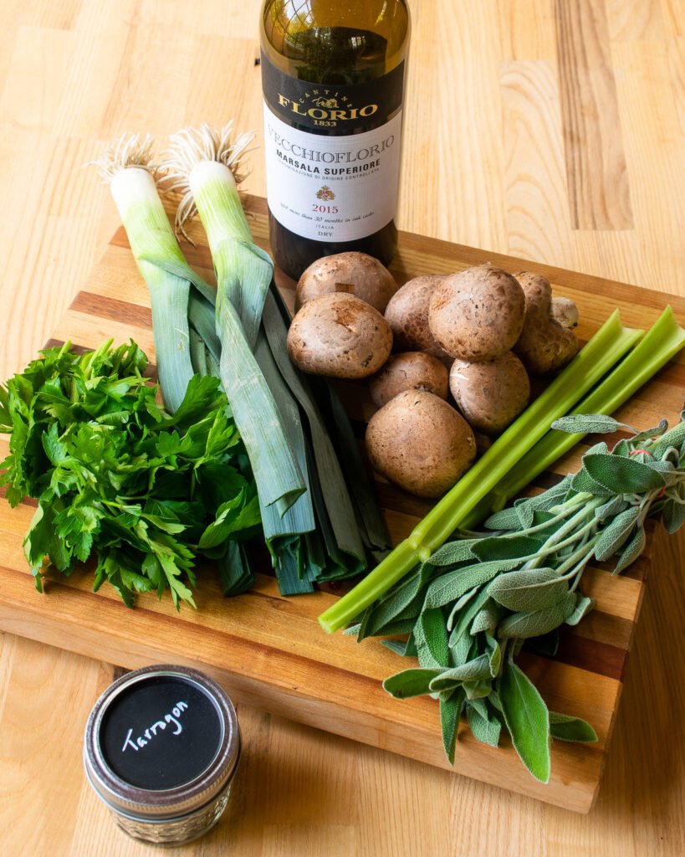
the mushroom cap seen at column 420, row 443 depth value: 775 millimeters.
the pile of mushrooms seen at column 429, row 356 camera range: 810 millimeters.
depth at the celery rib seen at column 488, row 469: 796 millimeters.
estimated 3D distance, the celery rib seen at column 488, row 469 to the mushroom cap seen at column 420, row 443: 44 millimeters.
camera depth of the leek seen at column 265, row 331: 818 millimeters.
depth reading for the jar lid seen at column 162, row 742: 712 millimeters.
